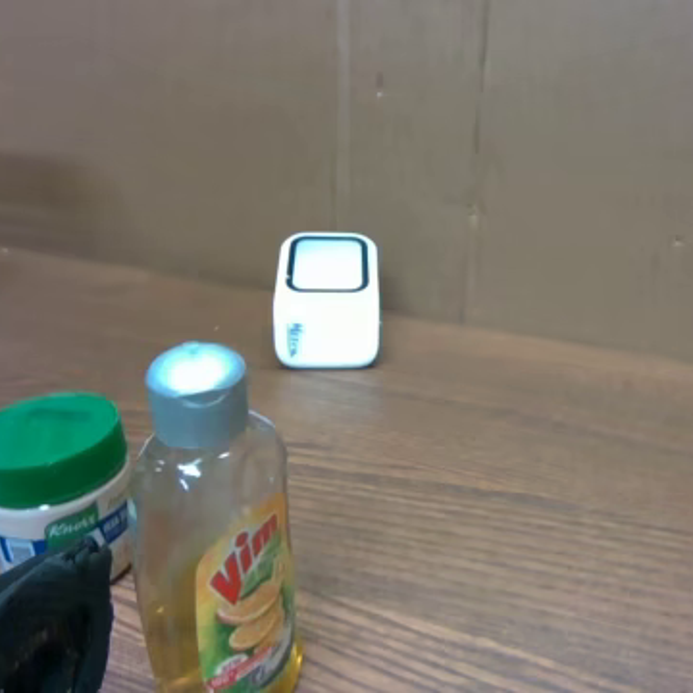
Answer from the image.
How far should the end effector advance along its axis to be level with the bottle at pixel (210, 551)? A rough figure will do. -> 0.09 m.
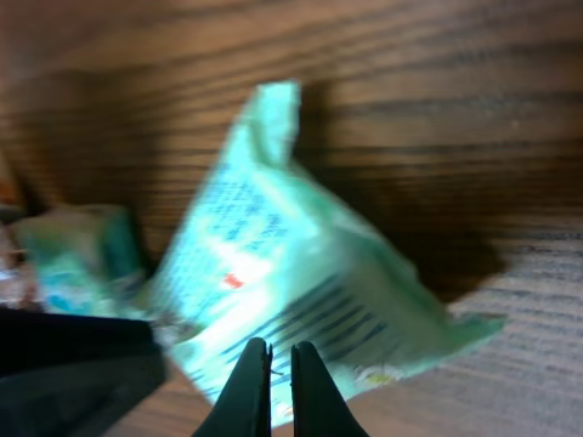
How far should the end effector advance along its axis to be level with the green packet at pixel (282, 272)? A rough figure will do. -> 0.01 m.
